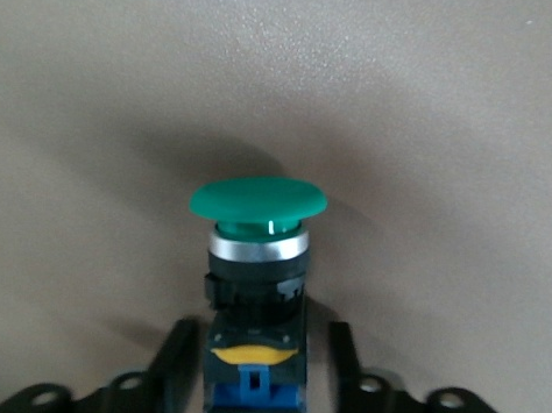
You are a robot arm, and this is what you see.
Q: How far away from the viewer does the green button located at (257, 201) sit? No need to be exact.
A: approx. 12 cm
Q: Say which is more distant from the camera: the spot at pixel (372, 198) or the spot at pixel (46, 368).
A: the spot at pixel (46, 368)
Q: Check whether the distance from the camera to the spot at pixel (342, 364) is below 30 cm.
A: yes
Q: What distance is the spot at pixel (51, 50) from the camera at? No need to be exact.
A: approx. 14 cm
